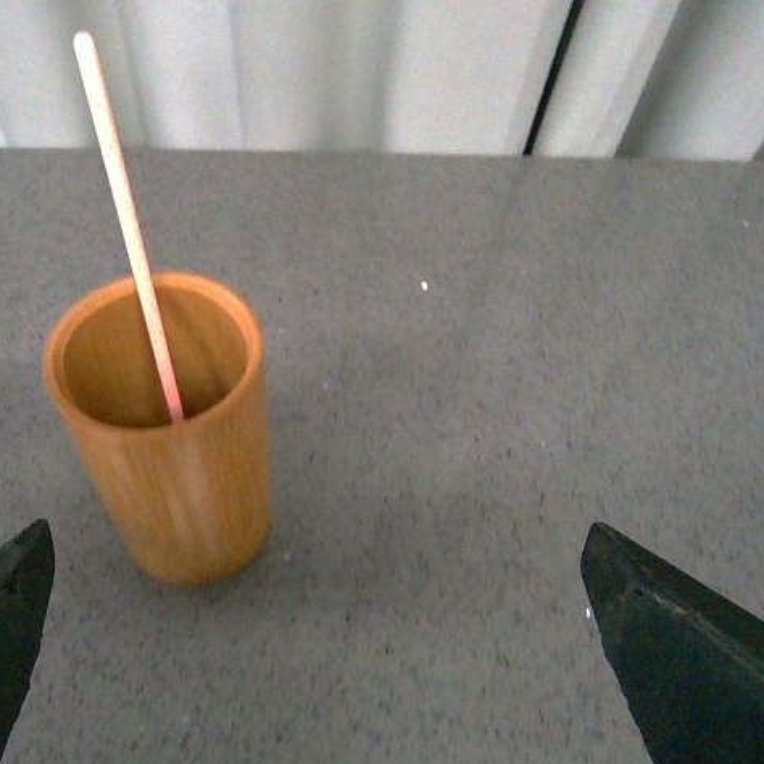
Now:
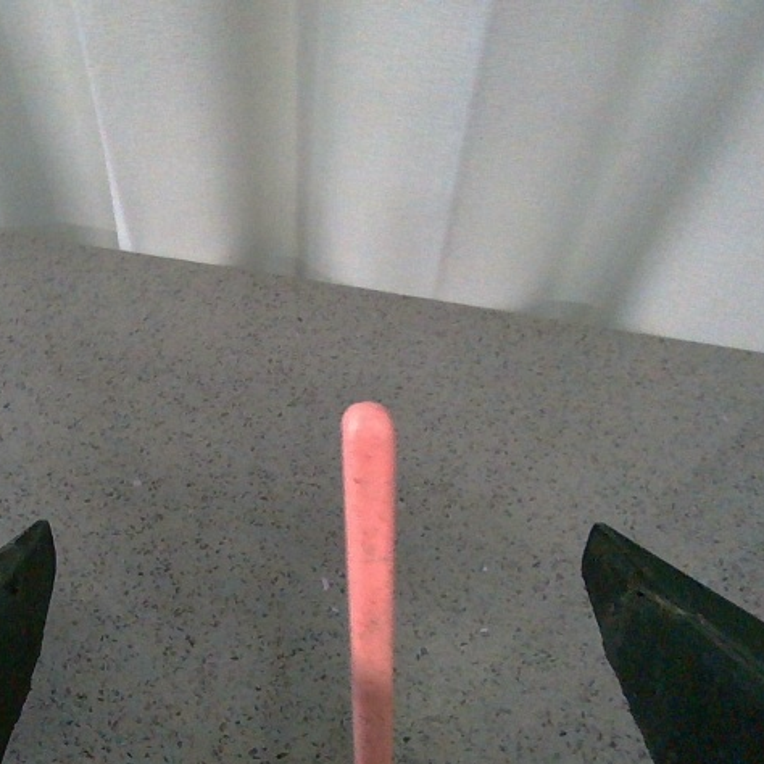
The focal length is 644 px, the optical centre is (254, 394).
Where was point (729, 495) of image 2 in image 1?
[445, 234]
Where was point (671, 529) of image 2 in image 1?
[406, 257]
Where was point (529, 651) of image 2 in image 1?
[310, 334]
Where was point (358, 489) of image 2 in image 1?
[85, 65]
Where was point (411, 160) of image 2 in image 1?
[199, 30]
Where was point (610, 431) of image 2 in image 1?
[369, 209]
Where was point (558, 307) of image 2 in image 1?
[340, 144]
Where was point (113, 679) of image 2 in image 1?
[30, 394]
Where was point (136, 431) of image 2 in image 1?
[26, 257]
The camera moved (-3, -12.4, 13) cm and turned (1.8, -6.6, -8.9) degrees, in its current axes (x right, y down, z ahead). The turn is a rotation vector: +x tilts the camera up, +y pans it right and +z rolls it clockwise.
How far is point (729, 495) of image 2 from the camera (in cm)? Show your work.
In image 1: (445, 234)
Lens distortion: small
With the camera's turn undone = (445, 234) rotated by (-1.8, 6.6, 8.9) degrees = (549, 287)
Disparity in y = 287 − 495 = -208 px
Pixels from centre = 287 − 394 = -107 px
Depth = (focal length × move down − pixels from centre × move ahead) / disparity = (644 × (-12.4) − (-107) × 13) / (-208) = (-7985.6 − (-1391)) / (-208) = -6594.6 / (-208) = 31.7 cm
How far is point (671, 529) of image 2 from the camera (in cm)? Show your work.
In image 1: (406, 257)
Lens distortion: small
With the camera's turn undone = (406, 257) rotated by (-1.8, 6.6, 8.9) degrees = (504, 305)
Disparity in y = 305 − 529 = -224 px
Pixels from centre = 305 − 394 = -89 px
Depth = (focal length × move down − pixels from centre × move ahead) / disparity = (644 × (-12.4) − (-89) × 13) / (-224) = (-7985.6 − (-1157)) / (-224) = -6828.6 / (-224) = 30.5 cm
